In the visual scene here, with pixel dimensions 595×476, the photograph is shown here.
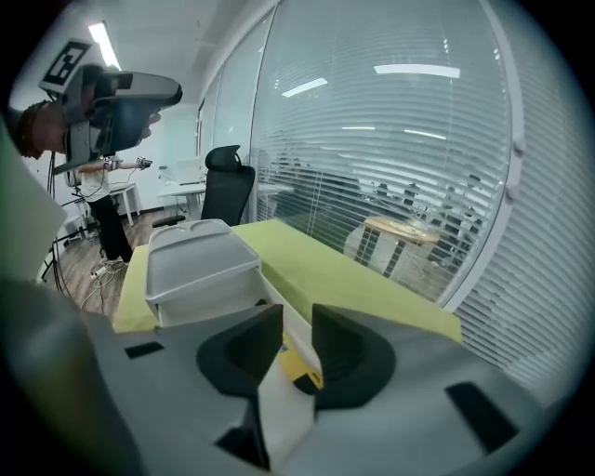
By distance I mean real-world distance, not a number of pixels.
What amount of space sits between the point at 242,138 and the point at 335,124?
2.301 ft

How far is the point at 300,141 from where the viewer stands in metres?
0.498

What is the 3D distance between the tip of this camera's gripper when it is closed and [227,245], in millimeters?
208

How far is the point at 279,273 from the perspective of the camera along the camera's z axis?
1.104ft

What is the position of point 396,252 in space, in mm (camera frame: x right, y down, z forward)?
(282, 47, 346)

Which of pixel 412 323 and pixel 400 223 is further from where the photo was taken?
pixel 400 223

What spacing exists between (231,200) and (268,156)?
1.108 ft

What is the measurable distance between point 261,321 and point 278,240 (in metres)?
0.425

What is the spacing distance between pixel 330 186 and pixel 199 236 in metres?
0.424

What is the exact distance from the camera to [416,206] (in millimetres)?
284

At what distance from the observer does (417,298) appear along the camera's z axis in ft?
0.917

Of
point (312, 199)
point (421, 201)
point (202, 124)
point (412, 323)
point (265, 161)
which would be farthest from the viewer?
point (202, 124)

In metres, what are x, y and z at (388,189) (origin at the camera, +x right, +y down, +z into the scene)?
(0.244, -0.125, 0.326)

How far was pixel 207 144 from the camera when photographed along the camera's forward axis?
1.574 metres

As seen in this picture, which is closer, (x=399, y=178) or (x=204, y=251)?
(x=204, y=251)

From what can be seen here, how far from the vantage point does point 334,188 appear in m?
0.459

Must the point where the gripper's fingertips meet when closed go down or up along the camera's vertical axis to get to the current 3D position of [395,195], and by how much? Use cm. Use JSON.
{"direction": "up", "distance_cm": 15.8}

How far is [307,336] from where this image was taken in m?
0.163

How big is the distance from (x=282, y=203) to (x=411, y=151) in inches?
22.22

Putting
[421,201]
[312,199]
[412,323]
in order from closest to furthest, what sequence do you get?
[412,323], [421,201], [312,199]

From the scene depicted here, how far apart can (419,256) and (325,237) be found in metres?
0.320

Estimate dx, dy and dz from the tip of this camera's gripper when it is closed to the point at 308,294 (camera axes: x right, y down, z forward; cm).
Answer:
(3.1, 7.3, 18.1)

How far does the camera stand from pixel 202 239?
27.0 centimetres

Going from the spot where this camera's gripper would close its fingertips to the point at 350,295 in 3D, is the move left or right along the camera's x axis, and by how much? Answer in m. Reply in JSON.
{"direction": "right", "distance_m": 0.127}

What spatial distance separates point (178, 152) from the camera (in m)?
2.346

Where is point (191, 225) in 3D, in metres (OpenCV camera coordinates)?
(-0.276, -0.027, 0.314)

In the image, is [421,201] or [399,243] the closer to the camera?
[421,201]
